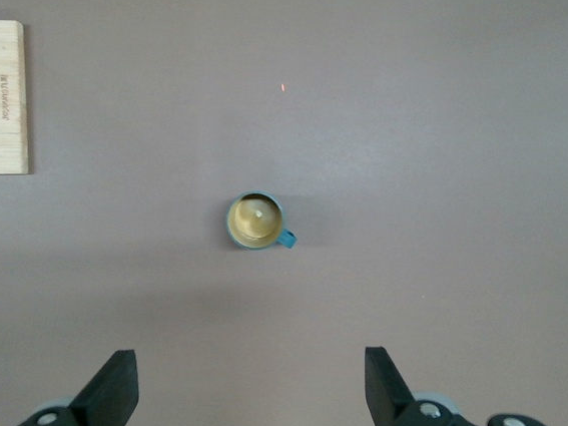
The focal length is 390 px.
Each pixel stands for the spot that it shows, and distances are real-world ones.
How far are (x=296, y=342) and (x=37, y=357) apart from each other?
432 millimetres

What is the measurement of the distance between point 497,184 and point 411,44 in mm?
268

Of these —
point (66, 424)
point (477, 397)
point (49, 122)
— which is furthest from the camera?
point (477, 397)

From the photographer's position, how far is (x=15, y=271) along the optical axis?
0.624 meters

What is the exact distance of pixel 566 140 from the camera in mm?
638

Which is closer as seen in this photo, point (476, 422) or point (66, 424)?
point (66, 424)

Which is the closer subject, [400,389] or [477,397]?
[400,389]

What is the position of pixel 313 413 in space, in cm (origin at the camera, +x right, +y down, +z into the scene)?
(4.9, 33.8, 65.0)

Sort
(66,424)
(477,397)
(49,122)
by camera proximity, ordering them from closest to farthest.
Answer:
(66,424), (49,122), (477,397)

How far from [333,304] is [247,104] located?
1.159 feet

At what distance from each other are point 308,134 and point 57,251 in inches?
17.74

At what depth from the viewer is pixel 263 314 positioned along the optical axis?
0.639 metres

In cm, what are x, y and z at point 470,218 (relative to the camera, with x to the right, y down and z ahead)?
(30.6, 0.8, 64.0)

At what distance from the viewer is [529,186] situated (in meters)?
0.640

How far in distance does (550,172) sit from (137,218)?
0.680 meters

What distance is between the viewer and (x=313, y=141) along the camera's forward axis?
2.057 feet

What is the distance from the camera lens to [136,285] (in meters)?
0.631

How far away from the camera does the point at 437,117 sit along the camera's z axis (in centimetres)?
63.0

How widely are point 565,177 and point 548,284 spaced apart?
178 millimetres

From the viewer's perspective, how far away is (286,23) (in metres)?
0.615

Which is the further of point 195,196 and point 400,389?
point 195,196

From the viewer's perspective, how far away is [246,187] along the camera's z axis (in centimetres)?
62.8

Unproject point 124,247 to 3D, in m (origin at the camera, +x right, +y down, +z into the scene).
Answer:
(-0.260, 0.056, 0.627)
